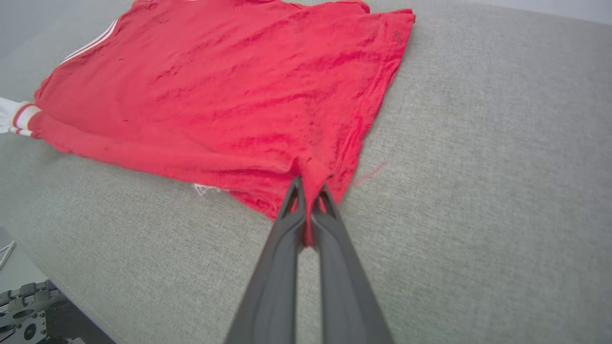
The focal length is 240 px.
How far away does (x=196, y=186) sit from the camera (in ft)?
0.66

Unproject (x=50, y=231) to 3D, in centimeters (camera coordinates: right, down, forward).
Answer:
(-24.3, 5.8, 21.3)

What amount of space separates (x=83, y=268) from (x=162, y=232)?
78mm

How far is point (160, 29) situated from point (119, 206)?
0.882ft

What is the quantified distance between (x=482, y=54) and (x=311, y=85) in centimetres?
18.0

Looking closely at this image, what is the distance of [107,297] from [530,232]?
31.4 cm

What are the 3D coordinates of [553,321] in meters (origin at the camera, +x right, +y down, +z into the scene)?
(0.148, 0.090, 0.129)

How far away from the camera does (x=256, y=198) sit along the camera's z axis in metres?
0.18

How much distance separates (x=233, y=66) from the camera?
0.26 metres

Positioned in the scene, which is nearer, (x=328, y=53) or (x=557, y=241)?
(x=557, y=241)

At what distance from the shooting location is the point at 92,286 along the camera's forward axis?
0.604 feet

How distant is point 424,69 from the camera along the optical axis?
8.97 inches

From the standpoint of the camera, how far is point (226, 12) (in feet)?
1.06

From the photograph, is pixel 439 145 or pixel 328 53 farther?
pixel 328 53

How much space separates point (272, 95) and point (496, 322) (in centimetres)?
23.8

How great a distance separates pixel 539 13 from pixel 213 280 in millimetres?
466

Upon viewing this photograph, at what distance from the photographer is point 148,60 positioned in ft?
0.96

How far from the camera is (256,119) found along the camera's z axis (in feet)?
0.71

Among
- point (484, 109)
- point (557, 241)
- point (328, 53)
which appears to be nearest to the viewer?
point (557, 241)

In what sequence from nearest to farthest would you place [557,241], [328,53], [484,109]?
[557,241], [484,109], [328,53]

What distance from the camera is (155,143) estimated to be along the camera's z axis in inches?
8.85

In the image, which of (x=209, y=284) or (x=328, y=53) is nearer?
(x=209, y=284)

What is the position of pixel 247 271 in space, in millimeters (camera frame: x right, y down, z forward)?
(-40, 72, 167)
